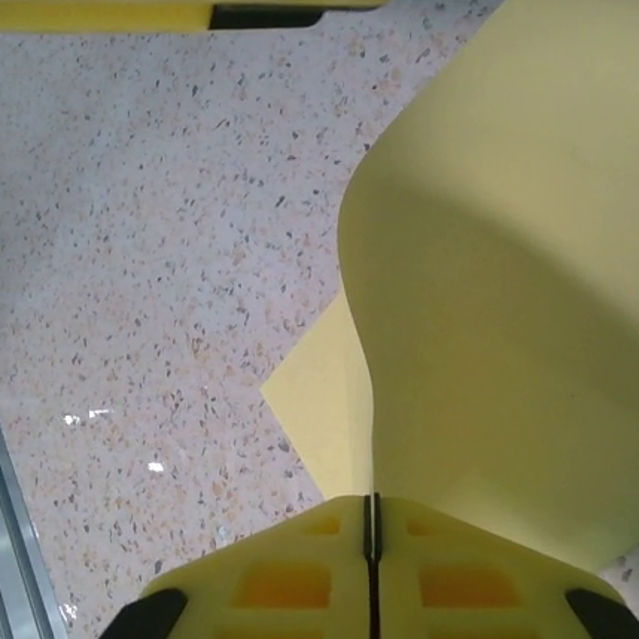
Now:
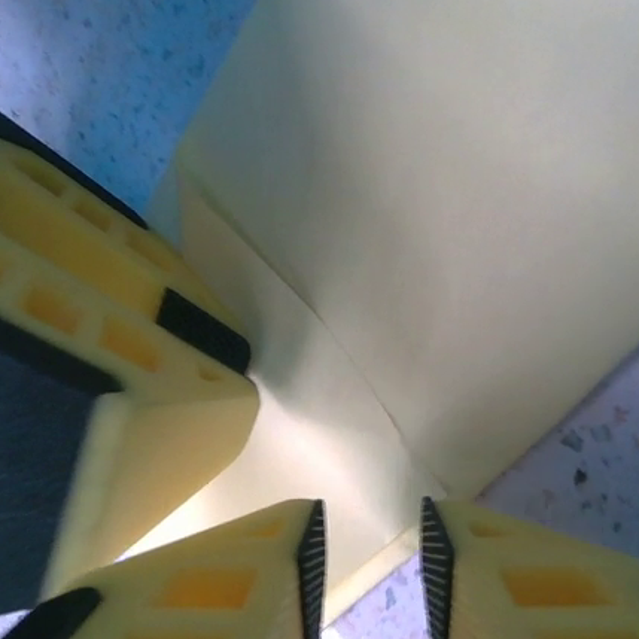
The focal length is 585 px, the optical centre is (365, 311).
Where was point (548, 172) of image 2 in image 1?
out of view
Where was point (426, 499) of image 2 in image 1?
on the gripper
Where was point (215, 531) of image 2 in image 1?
on the gripper
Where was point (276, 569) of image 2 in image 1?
on the gripper
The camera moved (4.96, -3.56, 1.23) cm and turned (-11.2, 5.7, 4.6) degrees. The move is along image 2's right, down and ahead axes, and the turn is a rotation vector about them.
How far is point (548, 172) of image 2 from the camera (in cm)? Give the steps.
In image 1: out of view, so can't triangulate
Depth ≈ 8.9 cm
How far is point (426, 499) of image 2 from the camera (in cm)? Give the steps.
In image 1: it moves with the camera, so can't triangulate
Depth ≈ 9.8 cm
